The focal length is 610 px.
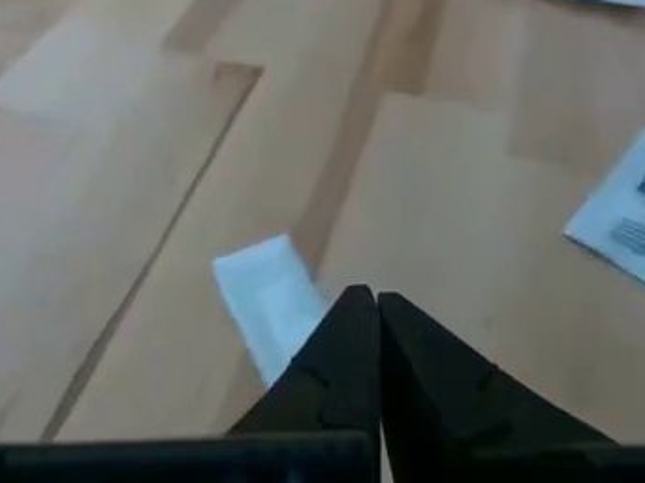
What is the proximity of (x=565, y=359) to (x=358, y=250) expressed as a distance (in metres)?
0.06

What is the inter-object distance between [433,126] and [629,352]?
8.9 cm

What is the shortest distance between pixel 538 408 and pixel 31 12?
0.807 ft

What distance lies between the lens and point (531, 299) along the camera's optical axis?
0.515ft

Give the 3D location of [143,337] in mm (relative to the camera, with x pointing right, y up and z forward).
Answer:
(-44, -23, 151)

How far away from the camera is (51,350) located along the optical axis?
14.9 cm

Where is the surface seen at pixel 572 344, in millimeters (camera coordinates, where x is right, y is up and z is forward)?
(61, -25, 150)

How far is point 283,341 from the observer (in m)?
0.15

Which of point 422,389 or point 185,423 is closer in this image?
point 422,389

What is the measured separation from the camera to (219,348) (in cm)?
14.9

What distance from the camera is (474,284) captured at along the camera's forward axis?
16.0 centimetres

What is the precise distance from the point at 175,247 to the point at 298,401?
10.9cm

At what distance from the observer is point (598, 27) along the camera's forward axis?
0.754ft

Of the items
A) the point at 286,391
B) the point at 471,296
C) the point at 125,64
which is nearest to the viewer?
the point at 286,391

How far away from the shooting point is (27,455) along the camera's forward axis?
36 millimetres

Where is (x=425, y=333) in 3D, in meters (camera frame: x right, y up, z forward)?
(0.015, -0.013, 0.088)

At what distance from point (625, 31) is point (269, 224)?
0.531 feet

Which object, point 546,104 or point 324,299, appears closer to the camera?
point 324,299

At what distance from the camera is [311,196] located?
0.586ft

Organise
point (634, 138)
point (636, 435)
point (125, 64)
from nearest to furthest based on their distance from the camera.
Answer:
point (636, 435) < point (634, 138) < point (125, 64)

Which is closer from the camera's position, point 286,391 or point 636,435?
point 286,391

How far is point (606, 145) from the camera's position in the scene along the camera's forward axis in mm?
191
